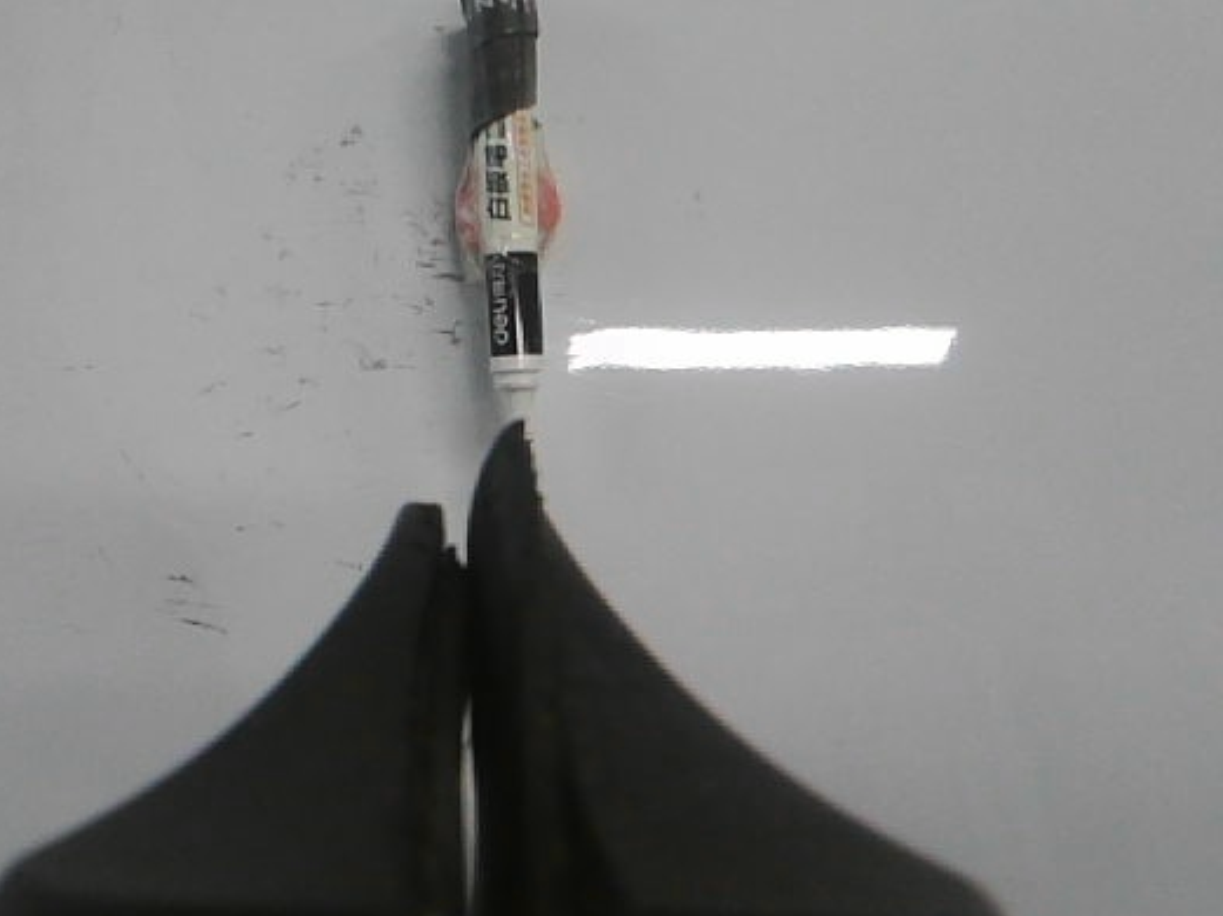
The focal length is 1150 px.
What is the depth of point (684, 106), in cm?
33.5
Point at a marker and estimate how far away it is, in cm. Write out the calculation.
Location: (508, 196)
Opposite edges: (461, 189), (555, 189)
Size in pixels = 555 - 461 = 94 px
Physical size: about 2.6 cm
Depth = focal length * physical size / size in pixels = 1150 * 2.6 / 94 = 31.8 cm
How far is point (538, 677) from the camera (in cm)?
8.5
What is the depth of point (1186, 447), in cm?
32.5
